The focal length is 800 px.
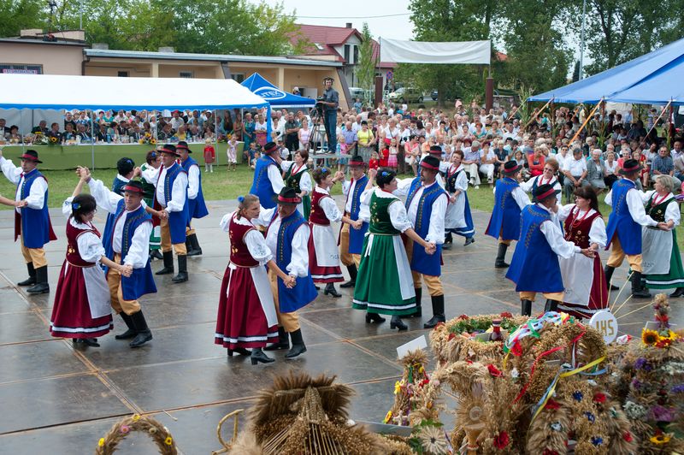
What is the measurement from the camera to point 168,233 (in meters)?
10.5

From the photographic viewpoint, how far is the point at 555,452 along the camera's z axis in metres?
3.96

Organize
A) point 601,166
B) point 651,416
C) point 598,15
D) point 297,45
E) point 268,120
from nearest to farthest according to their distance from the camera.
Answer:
point 651,416
point 601,166
point 268,120
point 598,15
point 297,45

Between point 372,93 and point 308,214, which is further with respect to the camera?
point 372,93

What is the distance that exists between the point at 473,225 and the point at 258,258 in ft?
24.3

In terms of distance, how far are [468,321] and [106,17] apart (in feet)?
144

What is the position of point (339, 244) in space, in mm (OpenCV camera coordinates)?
(-38, 210, 10047)

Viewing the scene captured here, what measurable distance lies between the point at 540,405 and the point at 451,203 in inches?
325

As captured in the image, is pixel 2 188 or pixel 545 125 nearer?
pixel 2 188

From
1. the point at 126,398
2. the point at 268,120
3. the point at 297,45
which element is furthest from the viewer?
the point at 297,45

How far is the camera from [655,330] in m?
4.59

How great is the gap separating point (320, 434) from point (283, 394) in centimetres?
20

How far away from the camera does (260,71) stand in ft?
112

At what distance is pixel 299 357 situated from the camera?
7152 millimetres

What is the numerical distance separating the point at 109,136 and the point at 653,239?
17263mm

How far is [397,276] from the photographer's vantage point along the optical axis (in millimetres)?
7930

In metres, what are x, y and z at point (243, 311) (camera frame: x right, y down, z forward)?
(-0.84, 0.72, 6.80)

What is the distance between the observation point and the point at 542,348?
412cm

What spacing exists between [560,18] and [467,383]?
1542 inches

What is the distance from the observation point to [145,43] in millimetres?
44750

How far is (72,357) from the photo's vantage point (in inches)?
279

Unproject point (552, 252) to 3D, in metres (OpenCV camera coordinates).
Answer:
(2.05, 0.25, 7.73)

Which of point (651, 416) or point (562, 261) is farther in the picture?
point (562, 261)
